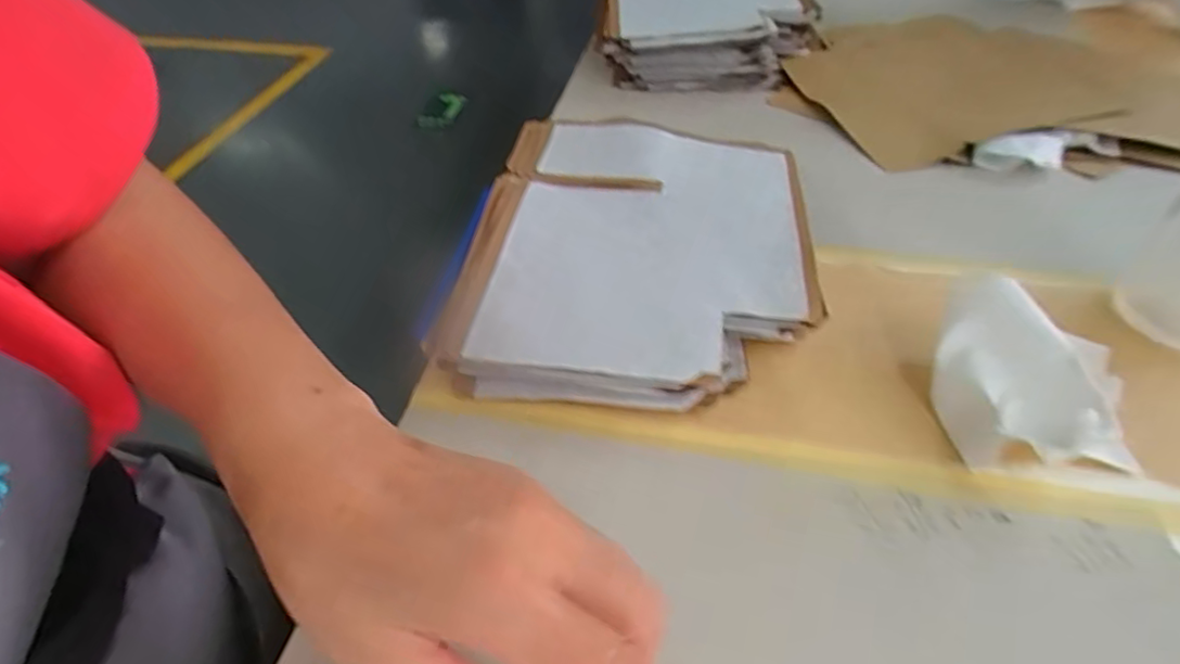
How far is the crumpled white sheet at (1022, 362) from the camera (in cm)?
31.5
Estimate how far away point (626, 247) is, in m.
0.39
